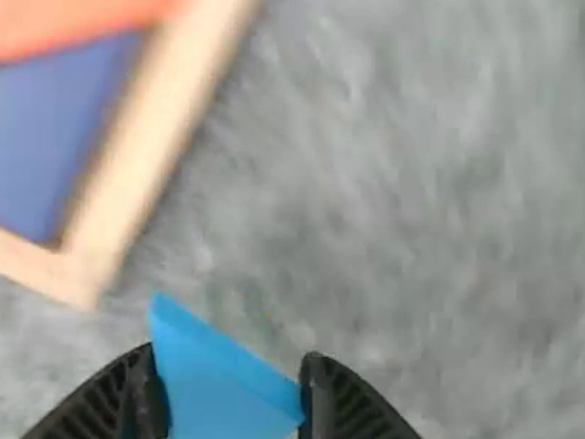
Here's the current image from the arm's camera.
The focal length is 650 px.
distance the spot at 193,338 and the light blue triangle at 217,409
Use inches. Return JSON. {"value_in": 0.6}
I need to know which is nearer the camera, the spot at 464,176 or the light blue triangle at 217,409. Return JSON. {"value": "light blue triangle at 217,409"}
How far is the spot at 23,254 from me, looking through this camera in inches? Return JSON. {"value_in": 5.2}
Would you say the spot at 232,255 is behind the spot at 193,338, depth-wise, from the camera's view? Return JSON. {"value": true}
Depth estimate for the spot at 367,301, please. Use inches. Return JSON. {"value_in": 5.9}
